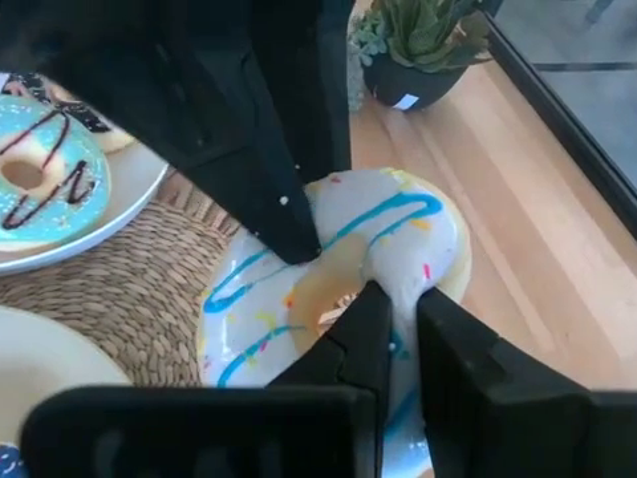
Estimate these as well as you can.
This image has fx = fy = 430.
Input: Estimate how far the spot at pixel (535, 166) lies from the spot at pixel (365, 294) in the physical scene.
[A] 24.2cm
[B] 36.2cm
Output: B
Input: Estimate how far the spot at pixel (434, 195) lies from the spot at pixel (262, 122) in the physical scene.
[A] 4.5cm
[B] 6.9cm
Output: A
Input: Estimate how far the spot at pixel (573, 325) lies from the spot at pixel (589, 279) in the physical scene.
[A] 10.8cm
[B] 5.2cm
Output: B
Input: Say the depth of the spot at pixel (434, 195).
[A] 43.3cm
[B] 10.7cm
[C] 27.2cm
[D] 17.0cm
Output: B
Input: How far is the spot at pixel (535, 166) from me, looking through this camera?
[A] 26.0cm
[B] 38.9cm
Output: B
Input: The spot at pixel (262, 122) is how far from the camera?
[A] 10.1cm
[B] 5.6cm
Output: A
